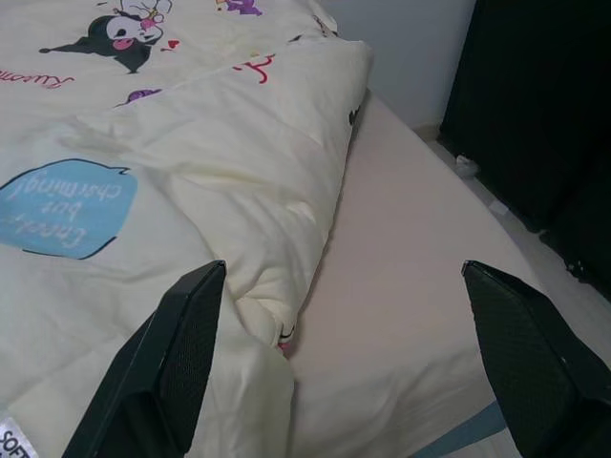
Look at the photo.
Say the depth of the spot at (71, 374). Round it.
roughly 17 cm

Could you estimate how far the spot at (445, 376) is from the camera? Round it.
roughly 30 cm

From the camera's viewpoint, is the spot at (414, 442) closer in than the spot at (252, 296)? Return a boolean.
false

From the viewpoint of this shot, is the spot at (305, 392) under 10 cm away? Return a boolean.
false

